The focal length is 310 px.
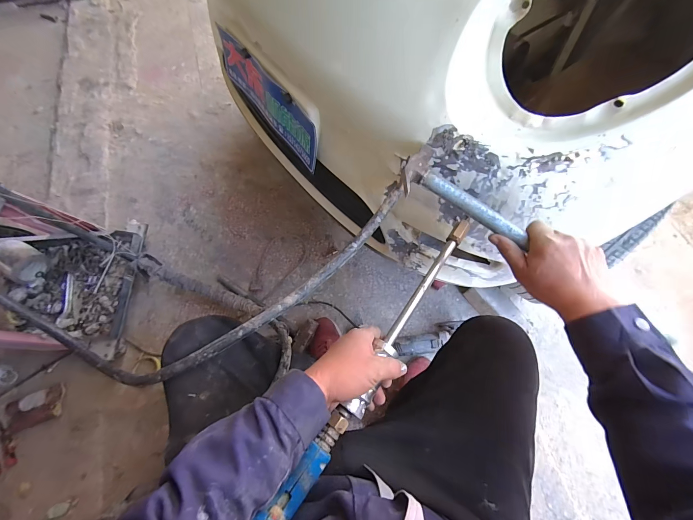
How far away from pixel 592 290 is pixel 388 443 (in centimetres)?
34.9

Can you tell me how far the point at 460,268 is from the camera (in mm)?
710

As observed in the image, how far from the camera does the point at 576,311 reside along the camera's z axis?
1.277 feet

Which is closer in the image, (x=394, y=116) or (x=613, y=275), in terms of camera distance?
(x=394, y=116)

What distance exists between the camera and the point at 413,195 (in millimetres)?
598

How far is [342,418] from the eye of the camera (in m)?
0.40

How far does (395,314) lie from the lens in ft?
3.41

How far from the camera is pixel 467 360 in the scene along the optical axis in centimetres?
49.1

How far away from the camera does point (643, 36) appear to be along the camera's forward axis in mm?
751

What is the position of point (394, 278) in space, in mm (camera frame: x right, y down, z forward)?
(169, 65, 1088)

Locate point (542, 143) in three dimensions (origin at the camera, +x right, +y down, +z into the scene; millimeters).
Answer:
(285, -169, 448)

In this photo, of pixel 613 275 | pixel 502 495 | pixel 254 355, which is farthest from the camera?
pixel 613 275

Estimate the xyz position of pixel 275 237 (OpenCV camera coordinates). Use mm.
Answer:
(-269, -86, 1164)

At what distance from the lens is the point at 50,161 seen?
130.3 centimetres

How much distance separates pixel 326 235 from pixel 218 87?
0.99 m

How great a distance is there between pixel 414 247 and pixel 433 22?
0.42 metres

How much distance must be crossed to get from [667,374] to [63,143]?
195.1cm

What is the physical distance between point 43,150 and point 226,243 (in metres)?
1.02

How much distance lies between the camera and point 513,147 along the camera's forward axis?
1.496ft

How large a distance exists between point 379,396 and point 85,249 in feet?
3.57

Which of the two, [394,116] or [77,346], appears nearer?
[394,116]

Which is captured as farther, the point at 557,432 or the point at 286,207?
the point at 286,207

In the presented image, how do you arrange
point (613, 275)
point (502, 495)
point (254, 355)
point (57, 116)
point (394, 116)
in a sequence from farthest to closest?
point (57, 116), point (613, 275), point (254, 355), point (394, 116), point (502, 495)
